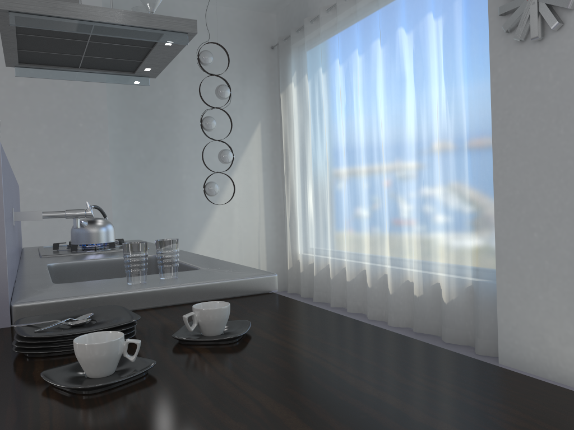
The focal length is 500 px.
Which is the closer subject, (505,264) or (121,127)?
(505,264)

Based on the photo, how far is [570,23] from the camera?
2.76 meters

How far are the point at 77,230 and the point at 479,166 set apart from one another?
259 centimetres

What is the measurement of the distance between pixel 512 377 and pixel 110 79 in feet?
10.5

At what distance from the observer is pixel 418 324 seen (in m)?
4.04

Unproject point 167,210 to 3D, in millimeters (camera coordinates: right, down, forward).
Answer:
(-1359, -54, 5644)

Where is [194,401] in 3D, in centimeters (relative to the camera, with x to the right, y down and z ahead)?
(-13, 26, 70)

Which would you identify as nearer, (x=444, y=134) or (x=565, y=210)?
(x=565, y=210)

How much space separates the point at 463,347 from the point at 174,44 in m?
2.89

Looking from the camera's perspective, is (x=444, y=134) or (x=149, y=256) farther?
(x=444, y=134)

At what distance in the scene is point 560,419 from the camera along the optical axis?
0.60 meters

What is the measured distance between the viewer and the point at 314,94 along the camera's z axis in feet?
17.6

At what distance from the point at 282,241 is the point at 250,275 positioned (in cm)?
481

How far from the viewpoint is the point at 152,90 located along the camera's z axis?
556 centimetres

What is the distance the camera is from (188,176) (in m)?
5.75

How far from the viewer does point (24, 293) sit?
4.43 feet

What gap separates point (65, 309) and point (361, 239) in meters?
3.77

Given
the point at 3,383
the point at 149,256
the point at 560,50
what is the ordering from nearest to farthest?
the point at 3,383 → the point at 149,256 → the point at 560,50

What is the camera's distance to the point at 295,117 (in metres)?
5.73

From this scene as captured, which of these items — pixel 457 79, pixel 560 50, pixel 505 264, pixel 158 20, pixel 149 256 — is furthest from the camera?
pixel 457 79

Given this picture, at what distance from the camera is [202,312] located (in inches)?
39.4

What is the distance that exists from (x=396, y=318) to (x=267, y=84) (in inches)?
133

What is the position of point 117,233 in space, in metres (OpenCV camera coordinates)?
(-1.83, 0.20, 5.40)
